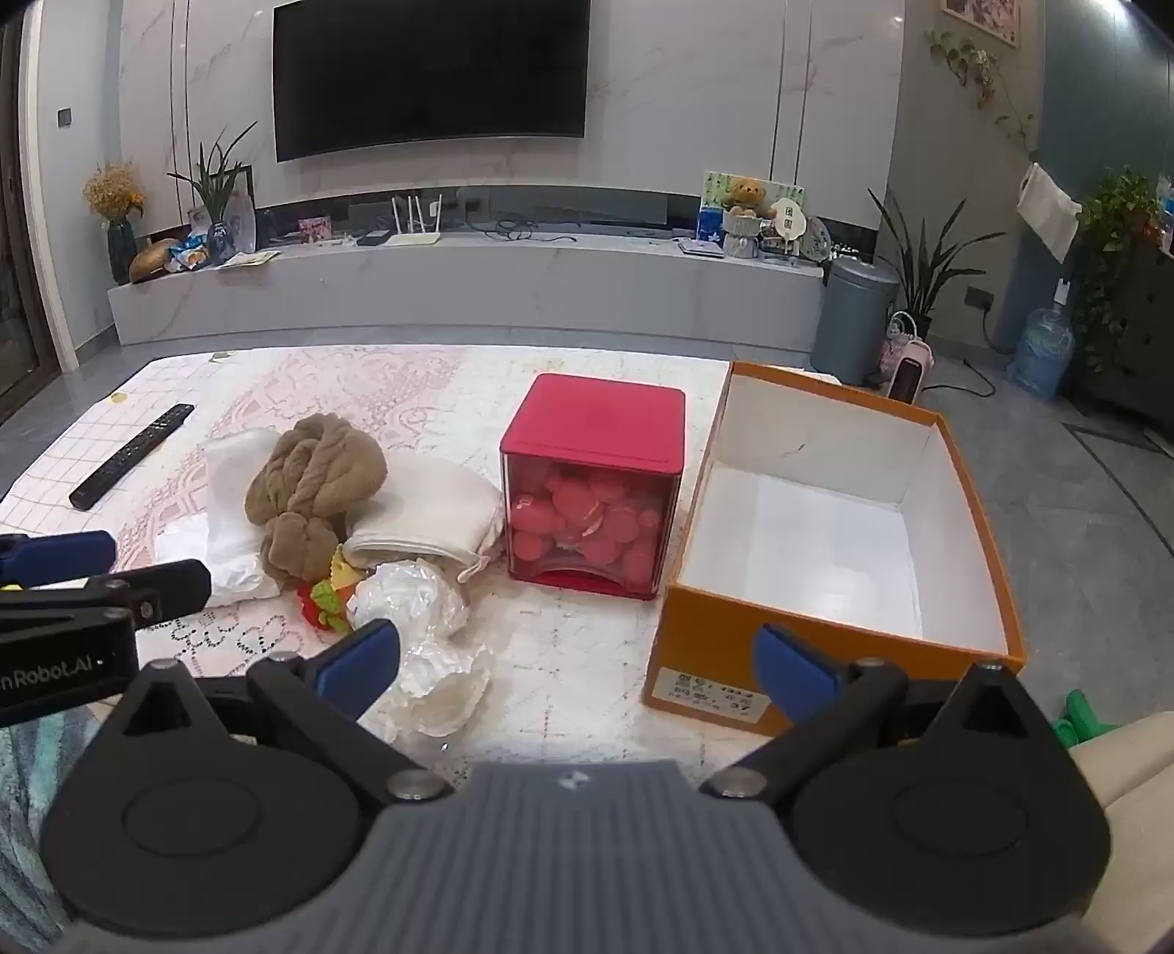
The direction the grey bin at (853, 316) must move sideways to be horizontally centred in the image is left.
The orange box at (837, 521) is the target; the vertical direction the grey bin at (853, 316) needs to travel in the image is down.
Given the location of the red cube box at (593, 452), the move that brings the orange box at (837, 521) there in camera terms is 23 centimetres left, 5 centimetres up and 13 centimetres back.
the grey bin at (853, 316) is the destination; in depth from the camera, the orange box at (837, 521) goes farther
